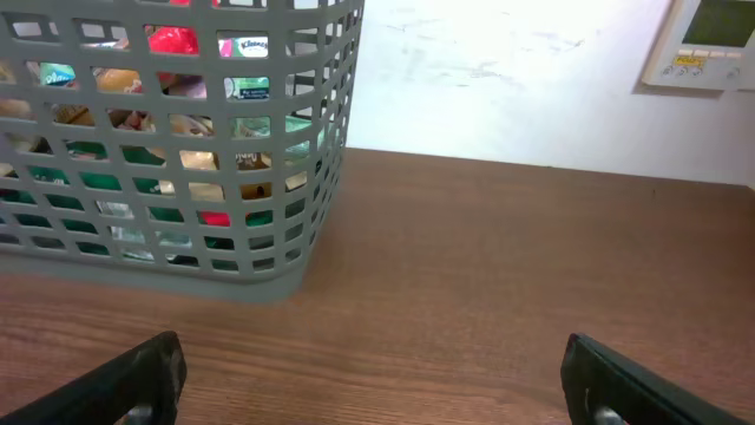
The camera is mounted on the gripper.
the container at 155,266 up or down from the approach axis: Down
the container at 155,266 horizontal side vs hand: Left
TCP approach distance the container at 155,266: 19 centimetres
